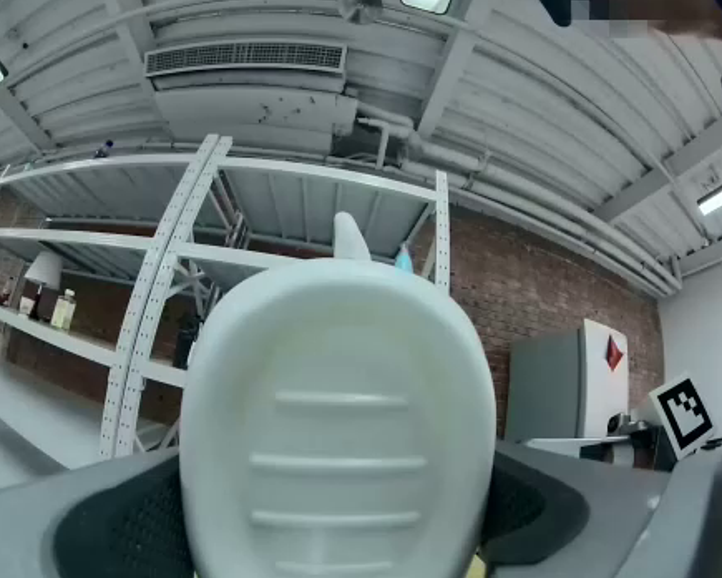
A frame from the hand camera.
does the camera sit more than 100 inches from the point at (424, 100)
no
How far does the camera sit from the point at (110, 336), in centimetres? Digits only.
111.1
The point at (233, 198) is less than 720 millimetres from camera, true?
no
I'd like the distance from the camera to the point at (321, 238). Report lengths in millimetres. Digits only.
1419
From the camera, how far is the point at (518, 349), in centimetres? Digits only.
156.0
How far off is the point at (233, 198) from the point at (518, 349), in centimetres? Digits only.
200.2
